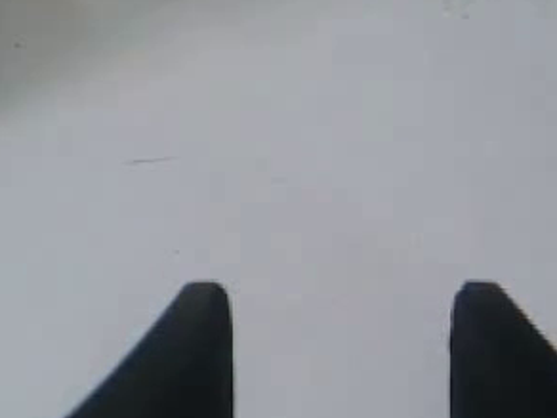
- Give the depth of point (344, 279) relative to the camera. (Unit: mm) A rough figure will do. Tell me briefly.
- About 430 millimetres.
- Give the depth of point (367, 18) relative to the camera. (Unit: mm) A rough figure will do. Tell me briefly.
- About 552 millimetres.
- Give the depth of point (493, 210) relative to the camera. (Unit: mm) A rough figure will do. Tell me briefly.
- About 453 millimetres.
